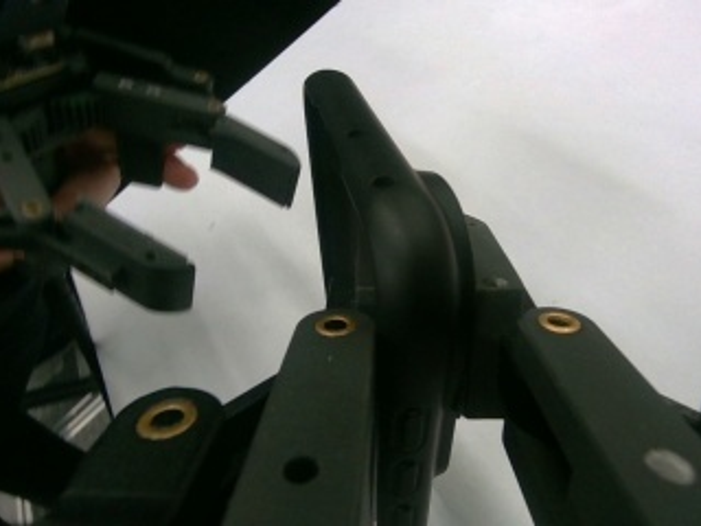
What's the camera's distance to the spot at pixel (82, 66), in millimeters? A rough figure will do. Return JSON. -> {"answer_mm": 187}
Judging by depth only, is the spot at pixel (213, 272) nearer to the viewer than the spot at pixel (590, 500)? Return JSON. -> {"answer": false}
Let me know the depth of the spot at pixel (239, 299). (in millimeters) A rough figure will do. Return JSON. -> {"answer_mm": 337}
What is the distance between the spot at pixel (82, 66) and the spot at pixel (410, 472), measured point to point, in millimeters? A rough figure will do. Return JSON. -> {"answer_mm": 189}
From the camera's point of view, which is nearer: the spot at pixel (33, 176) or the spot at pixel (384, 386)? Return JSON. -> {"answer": "spot at pixel (384, 386)"}
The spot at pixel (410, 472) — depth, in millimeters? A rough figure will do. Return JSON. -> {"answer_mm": 88}
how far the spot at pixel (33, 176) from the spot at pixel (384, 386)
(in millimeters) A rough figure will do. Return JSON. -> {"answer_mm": 128}
